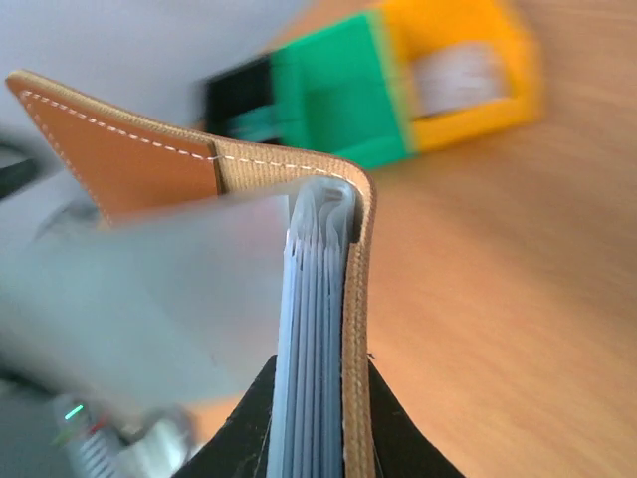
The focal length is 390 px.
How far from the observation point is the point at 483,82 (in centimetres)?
42.1

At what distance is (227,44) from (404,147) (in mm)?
428

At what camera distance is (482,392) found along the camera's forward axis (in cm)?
32.6

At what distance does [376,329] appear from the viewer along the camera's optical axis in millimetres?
379

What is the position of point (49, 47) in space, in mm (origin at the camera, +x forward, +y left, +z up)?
(513, 353, 250)

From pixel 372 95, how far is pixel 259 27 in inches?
12.57

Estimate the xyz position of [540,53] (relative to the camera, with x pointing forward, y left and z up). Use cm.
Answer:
(43.6, -25.4, 20.6)

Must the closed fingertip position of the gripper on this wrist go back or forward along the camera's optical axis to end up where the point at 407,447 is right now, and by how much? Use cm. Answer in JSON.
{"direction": "back", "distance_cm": 4.0}

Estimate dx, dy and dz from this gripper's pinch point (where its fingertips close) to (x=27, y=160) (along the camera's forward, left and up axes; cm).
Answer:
(8.7, 13.6, 6.9)

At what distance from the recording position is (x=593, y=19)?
1.408 ft

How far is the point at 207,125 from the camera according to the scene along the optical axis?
1.697 feet

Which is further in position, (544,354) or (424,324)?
(424,324)

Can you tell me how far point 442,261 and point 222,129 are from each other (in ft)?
1.138

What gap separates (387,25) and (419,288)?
0.996 feet

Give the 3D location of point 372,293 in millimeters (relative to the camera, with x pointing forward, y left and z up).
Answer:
(395, -57, -58)

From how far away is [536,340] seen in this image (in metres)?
0.327

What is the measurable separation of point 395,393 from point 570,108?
33.6 centimetres

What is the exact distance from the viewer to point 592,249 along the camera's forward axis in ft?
1.114

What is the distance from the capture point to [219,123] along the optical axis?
54.1 centimetres

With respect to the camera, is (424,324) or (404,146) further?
(404,146)

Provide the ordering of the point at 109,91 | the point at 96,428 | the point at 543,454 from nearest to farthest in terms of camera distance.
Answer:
the point at 543,454, the point at 96,428, the point at 109,91

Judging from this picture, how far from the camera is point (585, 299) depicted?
0.326m

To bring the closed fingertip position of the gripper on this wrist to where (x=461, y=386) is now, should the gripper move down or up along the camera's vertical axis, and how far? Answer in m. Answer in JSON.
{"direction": "down", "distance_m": 0.096}

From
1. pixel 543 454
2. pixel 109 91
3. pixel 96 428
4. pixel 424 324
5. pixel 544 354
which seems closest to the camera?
pixel 543 454

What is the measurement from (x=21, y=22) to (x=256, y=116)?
0.306 m

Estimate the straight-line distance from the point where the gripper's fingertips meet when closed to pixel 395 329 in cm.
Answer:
29.3

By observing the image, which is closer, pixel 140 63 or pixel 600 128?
pixel 600 128
